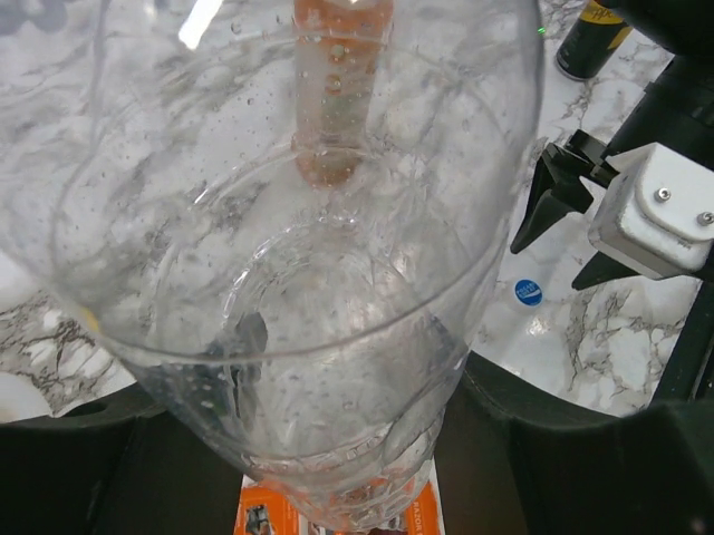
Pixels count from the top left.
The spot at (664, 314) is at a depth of 0.400 m.
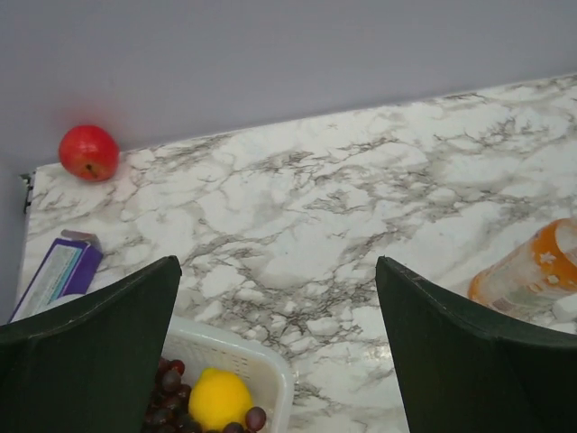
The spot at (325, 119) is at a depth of 0.601 m.
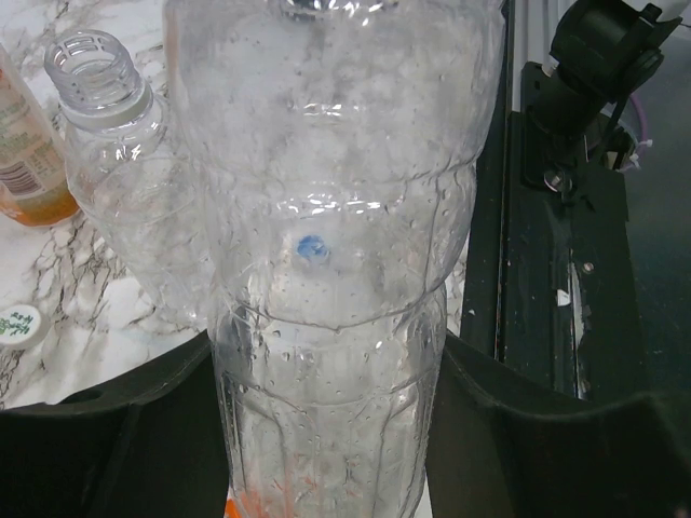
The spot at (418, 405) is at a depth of 0.094 m.
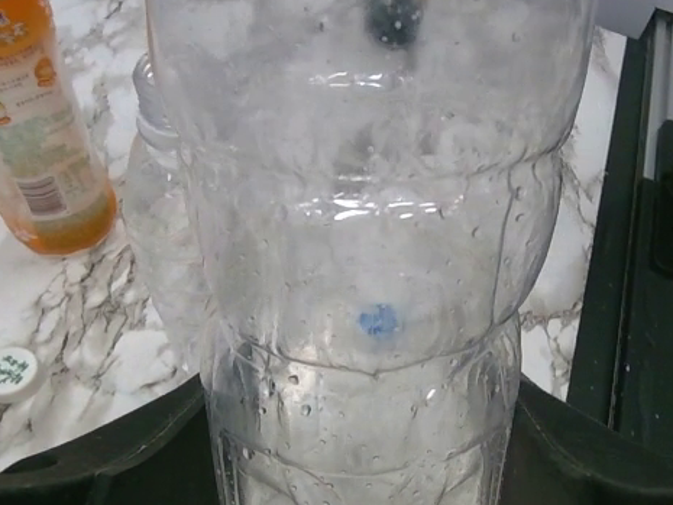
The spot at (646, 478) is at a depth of 0.061 m.
